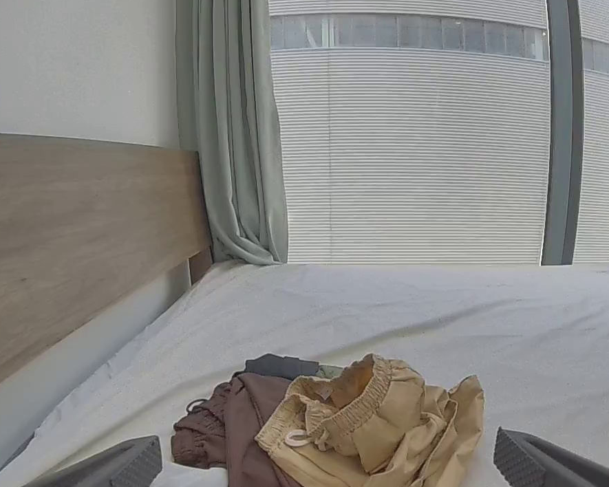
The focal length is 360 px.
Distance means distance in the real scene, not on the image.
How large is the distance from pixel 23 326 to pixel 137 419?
25.8cm

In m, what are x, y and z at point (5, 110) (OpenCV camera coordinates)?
(-0.558, -0.253, 0.530)

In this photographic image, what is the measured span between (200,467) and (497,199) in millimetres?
1612

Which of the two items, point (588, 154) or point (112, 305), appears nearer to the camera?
point (112, 305)

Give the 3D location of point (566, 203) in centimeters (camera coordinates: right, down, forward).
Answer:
(119.4, -19.4, 138.8)

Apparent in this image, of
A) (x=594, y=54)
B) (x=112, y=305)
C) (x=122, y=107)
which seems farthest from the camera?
(x=594, y=54)

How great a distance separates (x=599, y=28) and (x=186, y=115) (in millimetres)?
1933

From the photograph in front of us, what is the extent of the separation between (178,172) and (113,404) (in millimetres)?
872

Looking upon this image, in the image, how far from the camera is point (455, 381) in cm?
62.3

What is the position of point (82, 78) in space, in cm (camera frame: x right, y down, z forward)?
(-55.0, -41.2, 75.8)

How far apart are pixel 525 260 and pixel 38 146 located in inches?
74.65

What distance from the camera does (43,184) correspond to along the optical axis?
597mm

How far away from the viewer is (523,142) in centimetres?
147.1

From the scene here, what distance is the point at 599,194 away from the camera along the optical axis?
1376mm

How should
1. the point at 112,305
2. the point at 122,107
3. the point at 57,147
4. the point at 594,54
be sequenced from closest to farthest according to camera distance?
1. the point at 57,147
2. the point at 112,305
3. the point at 122,107
4. the point at 594,54

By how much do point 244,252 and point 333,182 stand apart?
489 mm

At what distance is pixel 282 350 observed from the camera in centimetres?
76.7

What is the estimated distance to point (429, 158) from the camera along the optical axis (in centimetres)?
151.1

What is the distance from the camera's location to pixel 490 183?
1.516 meters

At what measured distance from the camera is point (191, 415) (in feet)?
1.681

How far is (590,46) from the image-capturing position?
1.252 meters

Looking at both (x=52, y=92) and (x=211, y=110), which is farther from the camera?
(x=211, y=110)
